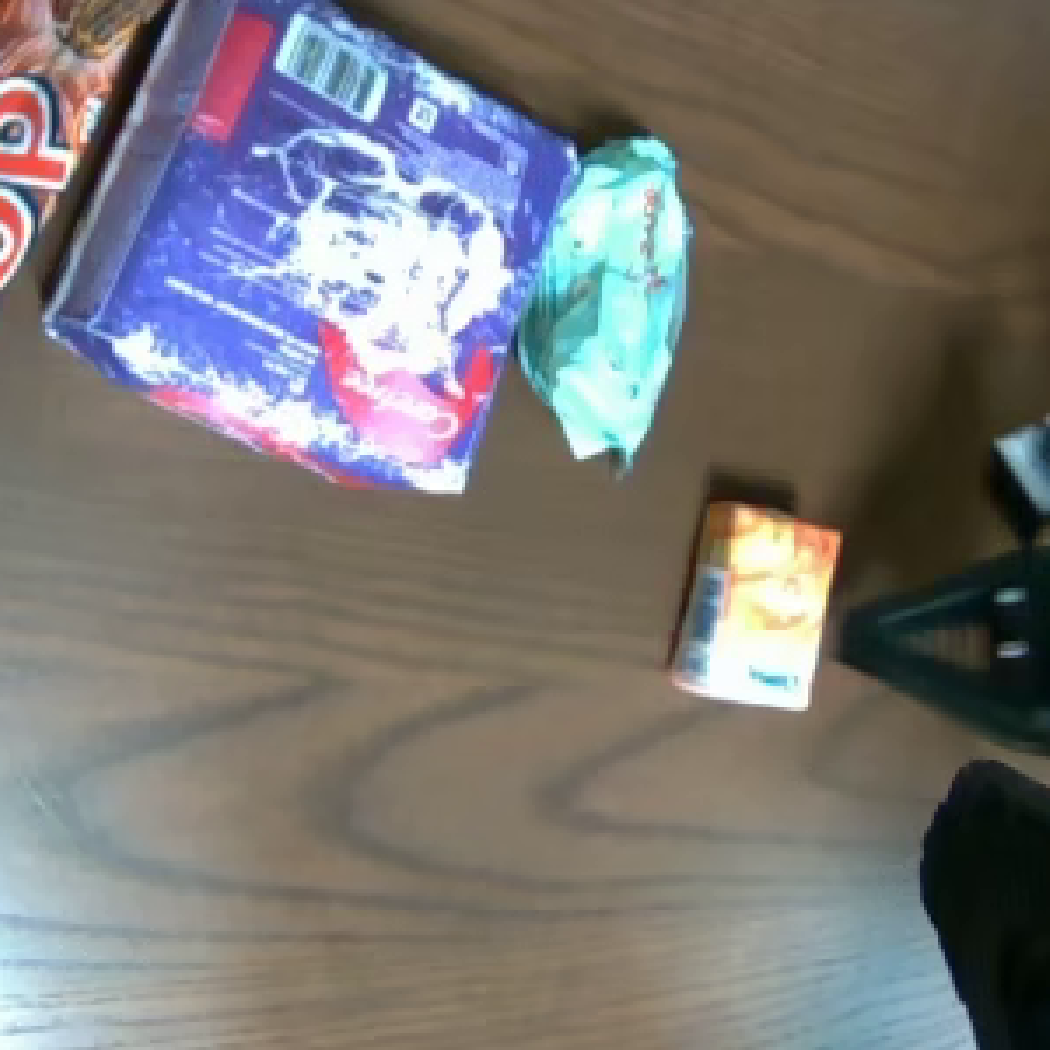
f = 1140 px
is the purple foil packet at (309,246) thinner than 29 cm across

Yes.

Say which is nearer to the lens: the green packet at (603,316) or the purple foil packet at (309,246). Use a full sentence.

Of the two, the green packet at (603,316) and the purple foil packet at (309,246), the one nearest the camera is the purple foil packet.

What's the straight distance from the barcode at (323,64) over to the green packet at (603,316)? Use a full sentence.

Going straight from the barcode at (323,64) to the green packet at (603,316) covers 12.7 cm.

